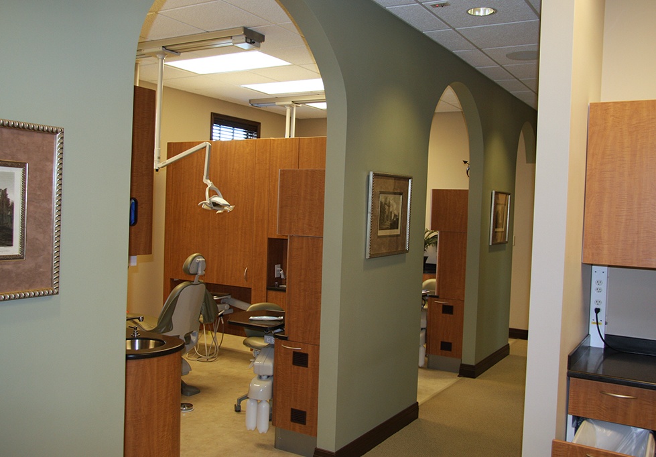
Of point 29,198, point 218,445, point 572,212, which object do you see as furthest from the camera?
point 218,445

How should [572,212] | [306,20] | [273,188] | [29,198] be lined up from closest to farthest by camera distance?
[29,198] < [572,212] < [306,20] < [273,188]

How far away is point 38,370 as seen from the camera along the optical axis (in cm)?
194

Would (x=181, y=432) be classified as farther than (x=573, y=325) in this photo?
Yes

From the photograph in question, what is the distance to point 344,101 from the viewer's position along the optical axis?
3.58 metres

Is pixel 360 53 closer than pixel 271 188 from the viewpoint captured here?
Yes

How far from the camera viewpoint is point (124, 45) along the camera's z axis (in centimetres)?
217

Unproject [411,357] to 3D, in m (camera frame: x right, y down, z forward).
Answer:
(0.66, 1.02, 4.66)

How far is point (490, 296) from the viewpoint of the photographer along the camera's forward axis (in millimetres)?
6430

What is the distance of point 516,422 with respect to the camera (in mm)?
4738

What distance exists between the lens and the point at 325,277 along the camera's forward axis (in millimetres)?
3639

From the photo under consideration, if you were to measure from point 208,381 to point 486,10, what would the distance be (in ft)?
12.9

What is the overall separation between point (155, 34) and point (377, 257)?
2.66 m

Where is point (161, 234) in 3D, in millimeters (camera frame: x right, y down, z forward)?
(-2125, 73, 7535)

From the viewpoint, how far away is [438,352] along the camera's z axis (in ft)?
20.8

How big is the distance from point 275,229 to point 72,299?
467 centimetres

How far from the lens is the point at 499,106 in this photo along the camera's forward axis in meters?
6.39

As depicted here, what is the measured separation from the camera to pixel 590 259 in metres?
2.70

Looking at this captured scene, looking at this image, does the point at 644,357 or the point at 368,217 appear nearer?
the point at 644,357

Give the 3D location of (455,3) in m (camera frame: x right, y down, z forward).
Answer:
(0.83, -1.45, 3.81)

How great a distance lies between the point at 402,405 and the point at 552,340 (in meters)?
2.34

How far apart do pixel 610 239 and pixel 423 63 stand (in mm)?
2401

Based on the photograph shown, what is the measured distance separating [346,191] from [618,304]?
163 cm
